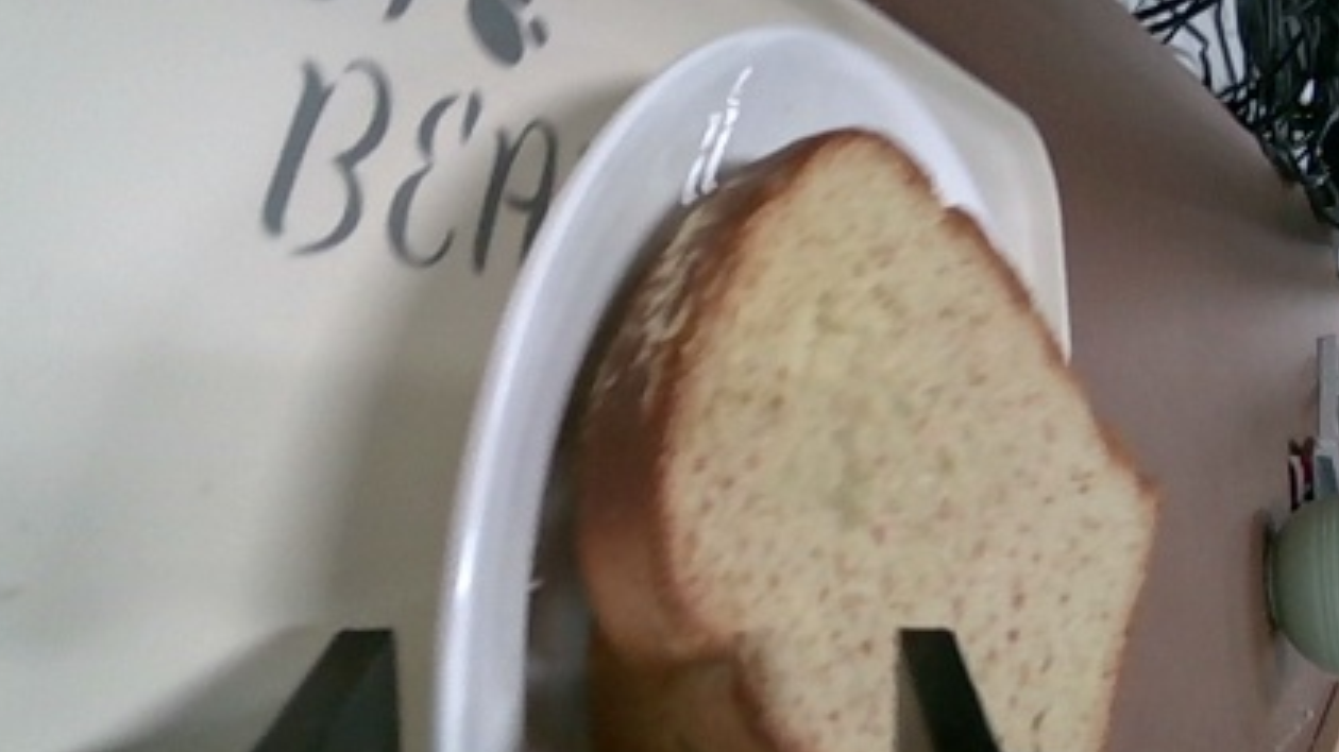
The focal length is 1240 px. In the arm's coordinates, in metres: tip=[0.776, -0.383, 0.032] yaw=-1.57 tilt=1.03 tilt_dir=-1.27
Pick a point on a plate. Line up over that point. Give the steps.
Plate: pixel (753, 90)
Going straight down, the gripper lands at: (410, 653)
Offset right in the image ≈ 0.046 m
Offset up in the image ≈ 0.093 m
Image right, in the arm's axes = (cos(yaw), sin(yaw)) = (cos(-1.57), sin(-1.57)) = (0.001, -1.000)
Image up, in the arm's axes = (-sin(yaw), cos(yaw)) = (1.000, 0.001)
Move = offset right * image right + offset up * image up = 0.046 * (0.001, -1.000) + 0.093 * (1.000, 0.001) = (0.093, -0.046) m
Target = tip + move = (0.776, -0.383) + (0.093, -0.046) = (0.869, -0.429) m
Length of the move = sqrt(0.093^2 + (-0.046)^2) = 0.104 m
Lined up before moving (within 0.02 m)? 0.104 >= 0.02, so no
